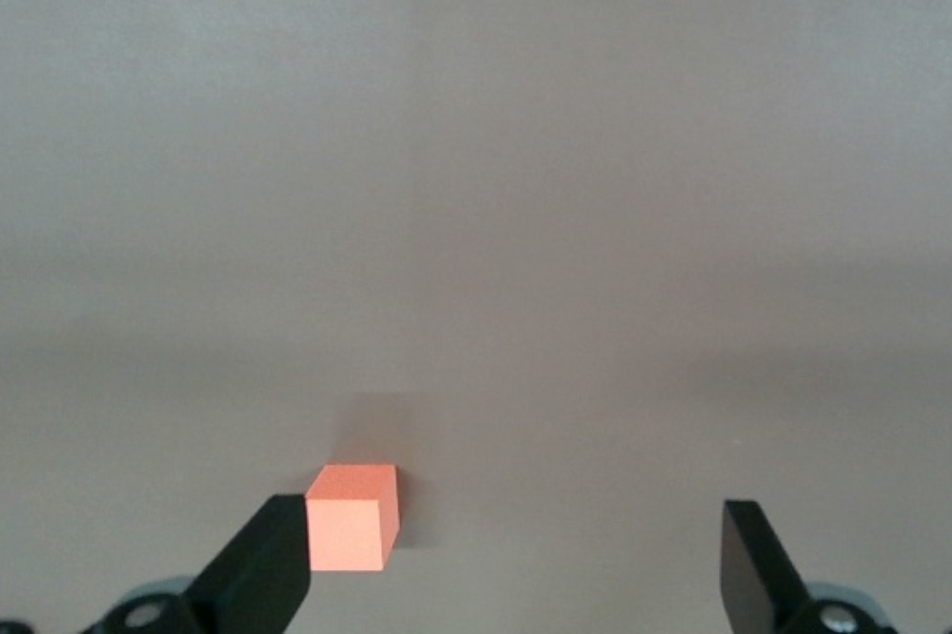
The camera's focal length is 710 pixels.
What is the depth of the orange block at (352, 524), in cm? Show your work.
Real size ≈ 8.3 cm
Endpoints: (352, 465), (352, 571)
Size in pixels = 571 - 465 = 106 px
Depth = focal length × real size / size in pixels = 710 × 8.3 / 106 = 55.6 cm
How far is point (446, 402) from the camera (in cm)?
59.0
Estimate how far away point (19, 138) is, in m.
0.54
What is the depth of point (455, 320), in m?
0.58
